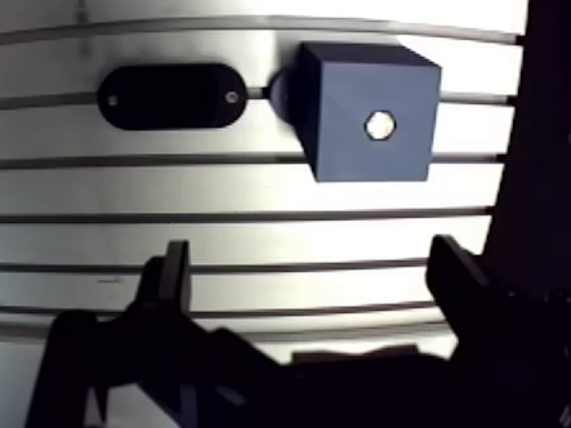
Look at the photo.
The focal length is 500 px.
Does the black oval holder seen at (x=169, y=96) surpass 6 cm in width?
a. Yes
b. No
b

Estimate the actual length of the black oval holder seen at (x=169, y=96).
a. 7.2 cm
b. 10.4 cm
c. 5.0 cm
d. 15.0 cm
b

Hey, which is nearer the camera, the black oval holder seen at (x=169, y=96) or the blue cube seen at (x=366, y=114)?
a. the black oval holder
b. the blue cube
b

